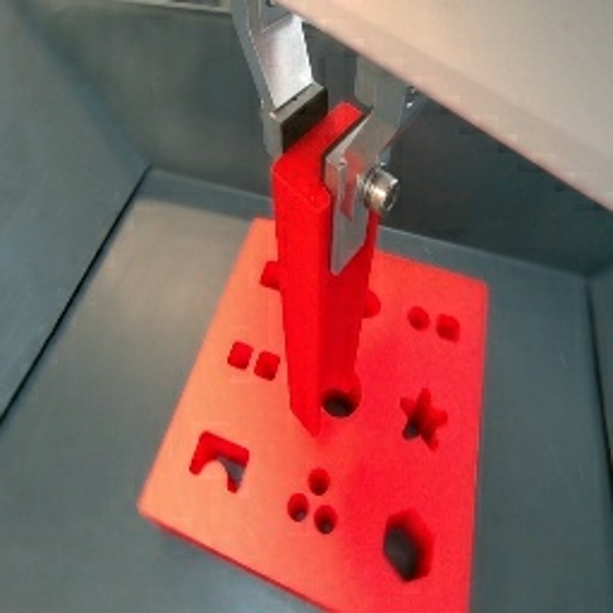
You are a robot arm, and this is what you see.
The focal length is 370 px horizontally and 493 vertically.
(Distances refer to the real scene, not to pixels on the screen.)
The vector from the spot at pixel (20, 32) to the spot at pixel (178, 53) has a length of 18.2 cm.
The spot at pixel (53, 350) is at a depth of 38.8 cm.
From the spot at pixel (489, 381) to the spot at pixel (398, 401) it is 11.7 cm.
